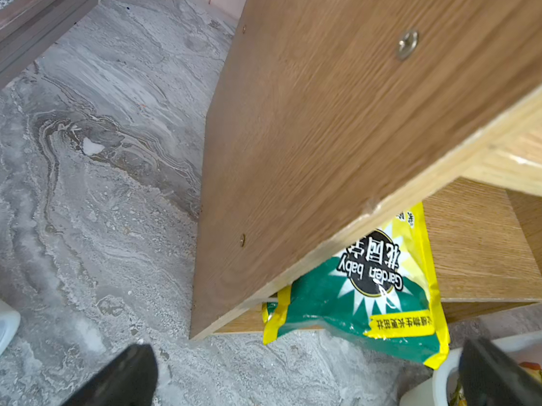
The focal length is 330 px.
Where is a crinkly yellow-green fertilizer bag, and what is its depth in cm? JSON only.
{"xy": [369, 295], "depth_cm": 19.1}
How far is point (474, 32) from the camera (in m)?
0.075
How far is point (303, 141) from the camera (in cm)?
15.1
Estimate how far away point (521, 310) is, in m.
0.537
